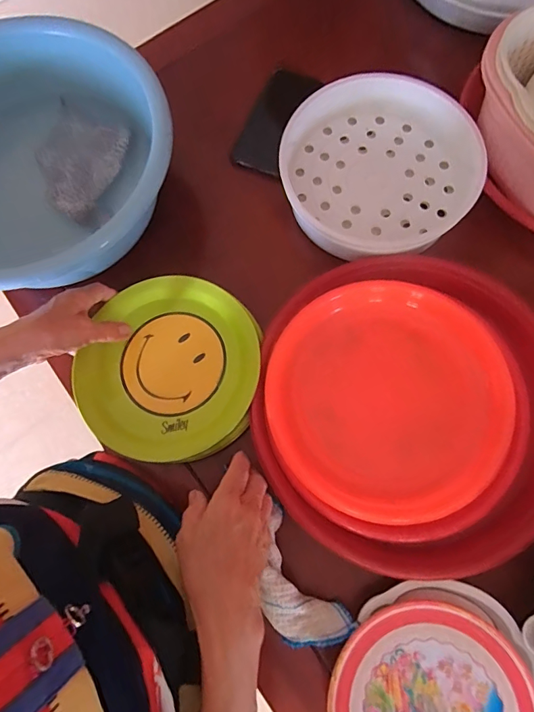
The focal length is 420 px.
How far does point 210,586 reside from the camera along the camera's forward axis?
29.6 cm

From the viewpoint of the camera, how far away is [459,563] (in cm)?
38.5

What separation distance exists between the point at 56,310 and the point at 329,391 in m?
0.277

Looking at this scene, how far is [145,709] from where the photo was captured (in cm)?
26.2

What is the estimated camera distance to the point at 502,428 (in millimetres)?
406

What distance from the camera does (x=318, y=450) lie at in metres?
0.426

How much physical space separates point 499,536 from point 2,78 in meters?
0.727

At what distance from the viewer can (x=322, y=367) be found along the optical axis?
44.6cm

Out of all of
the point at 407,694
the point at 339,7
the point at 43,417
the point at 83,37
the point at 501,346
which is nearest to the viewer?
the point at 407,694

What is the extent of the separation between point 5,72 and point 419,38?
2.015 ft

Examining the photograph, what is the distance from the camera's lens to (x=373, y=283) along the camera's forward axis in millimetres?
447

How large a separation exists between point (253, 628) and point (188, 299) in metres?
0.318

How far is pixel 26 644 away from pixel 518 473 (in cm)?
41.9

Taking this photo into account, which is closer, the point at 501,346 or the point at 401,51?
the point at 501,346

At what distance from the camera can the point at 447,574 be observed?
15.10 inches

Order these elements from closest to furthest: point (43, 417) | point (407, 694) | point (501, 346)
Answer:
point (407, 694)
point (501, 346)
point (43, 417)

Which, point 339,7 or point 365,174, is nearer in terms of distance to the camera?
point 365,174

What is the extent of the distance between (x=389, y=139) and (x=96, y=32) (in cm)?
36.3

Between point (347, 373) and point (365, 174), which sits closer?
point (347, 373)

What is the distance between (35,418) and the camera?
50.97 inches

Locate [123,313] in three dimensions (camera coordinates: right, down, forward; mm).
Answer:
(-161, -47, 472)

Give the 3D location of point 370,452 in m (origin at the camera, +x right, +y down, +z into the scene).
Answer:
(0.105, 0.097, 0.427)

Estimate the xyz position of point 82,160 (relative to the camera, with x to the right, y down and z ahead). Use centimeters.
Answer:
(-22.3, -23.7, 51.1)
